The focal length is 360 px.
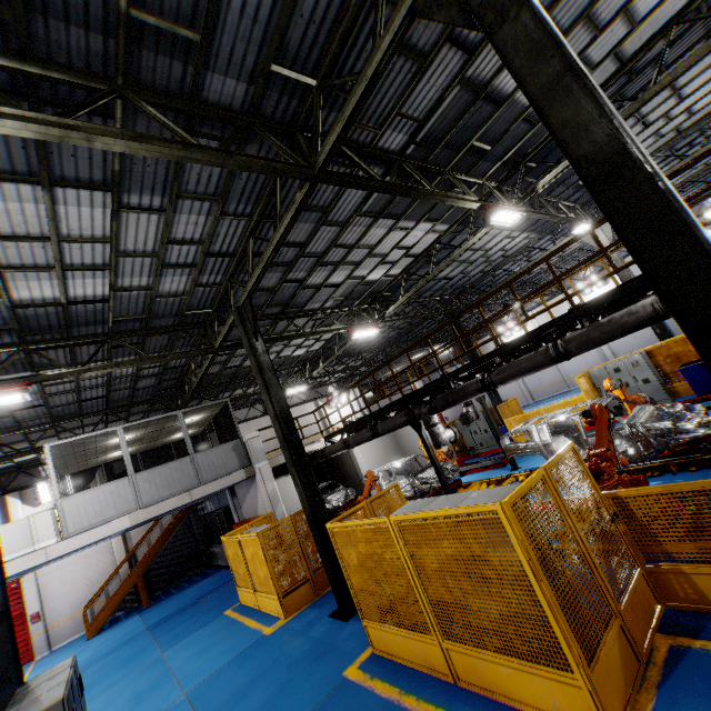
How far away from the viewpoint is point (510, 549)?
12.5ft

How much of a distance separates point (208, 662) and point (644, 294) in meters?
15.0

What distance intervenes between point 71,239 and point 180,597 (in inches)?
685

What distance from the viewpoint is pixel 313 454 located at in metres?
16.6

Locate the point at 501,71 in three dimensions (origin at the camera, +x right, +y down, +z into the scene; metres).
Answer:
(3.02, -5.87, 7.35)

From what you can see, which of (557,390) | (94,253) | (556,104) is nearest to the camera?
(556,104)

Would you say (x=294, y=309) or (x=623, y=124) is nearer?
(x=623, y=124)

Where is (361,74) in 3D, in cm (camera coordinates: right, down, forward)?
(9, -409, 518)

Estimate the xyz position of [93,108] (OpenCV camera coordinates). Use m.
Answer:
(-3.38, -3.19, 4.59)

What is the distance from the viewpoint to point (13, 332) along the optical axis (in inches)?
349

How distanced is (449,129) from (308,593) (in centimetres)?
1247

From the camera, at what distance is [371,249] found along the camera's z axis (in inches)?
484

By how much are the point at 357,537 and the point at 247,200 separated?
7227 millimetres

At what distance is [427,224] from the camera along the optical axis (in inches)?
485

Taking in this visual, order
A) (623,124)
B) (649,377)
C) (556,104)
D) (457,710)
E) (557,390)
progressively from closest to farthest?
(623,124) < (556,104) < (457,710) < (649,377) < (557,390)

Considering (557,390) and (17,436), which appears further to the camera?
(557,390)

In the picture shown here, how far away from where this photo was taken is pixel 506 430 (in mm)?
17953

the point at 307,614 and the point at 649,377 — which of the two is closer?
the point at 307,614

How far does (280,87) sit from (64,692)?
8.69 m

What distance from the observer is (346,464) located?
73.9ft

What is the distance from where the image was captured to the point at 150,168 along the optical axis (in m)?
6.29

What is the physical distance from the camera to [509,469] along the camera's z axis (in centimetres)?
1438

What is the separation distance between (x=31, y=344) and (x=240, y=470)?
789 cm
